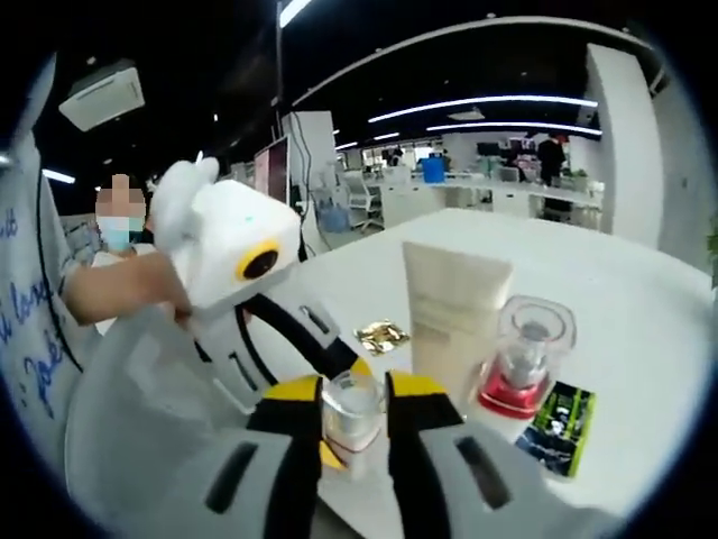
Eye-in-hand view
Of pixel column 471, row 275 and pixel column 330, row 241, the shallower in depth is pixel column 471, row 275.
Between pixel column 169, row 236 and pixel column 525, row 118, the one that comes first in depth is pixel column 169, row 236.
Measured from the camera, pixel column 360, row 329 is 35 cm away.
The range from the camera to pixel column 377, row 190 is 332 cm.
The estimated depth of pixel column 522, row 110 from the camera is 329 cm.
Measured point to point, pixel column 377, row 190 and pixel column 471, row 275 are 343 cm apart.
